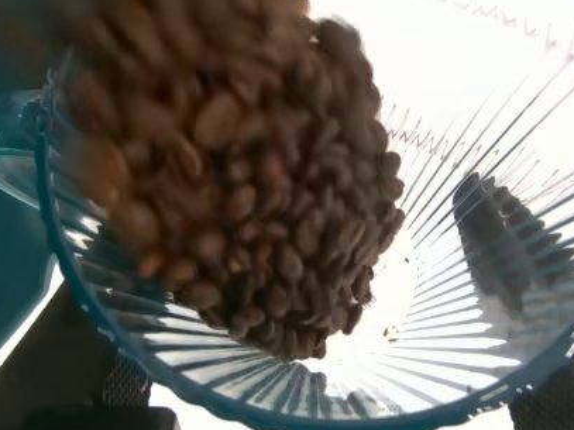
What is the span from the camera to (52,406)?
0.221 feet

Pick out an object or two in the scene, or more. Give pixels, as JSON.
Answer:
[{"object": "cup", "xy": [487, 351]}]

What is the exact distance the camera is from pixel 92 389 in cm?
6.9

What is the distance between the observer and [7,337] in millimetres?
138

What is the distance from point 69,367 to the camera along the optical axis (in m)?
0.07

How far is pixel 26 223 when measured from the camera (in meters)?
0.15

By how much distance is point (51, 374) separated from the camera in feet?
0.23

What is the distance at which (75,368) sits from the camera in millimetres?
72

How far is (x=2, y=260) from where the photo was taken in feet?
0.47
